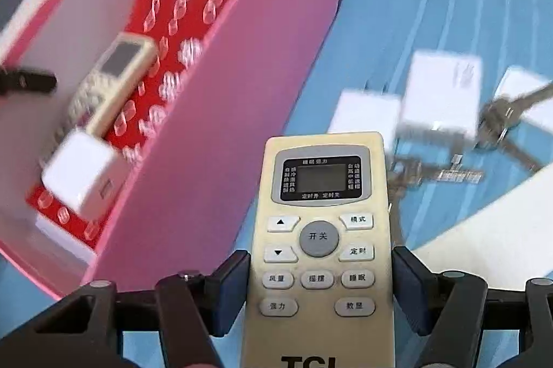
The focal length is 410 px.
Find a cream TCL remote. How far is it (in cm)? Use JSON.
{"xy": [318, 224], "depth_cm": 13.9}
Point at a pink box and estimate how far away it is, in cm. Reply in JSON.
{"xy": [227, 127], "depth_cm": 21.8}
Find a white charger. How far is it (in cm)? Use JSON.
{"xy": [80, 179], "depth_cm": 25.4}
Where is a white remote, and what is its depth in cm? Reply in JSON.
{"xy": [106, 90], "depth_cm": 30.9}
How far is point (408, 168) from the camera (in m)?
0.246
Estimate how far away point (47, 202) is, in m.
0.280
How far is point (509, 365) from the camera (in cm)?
5.5
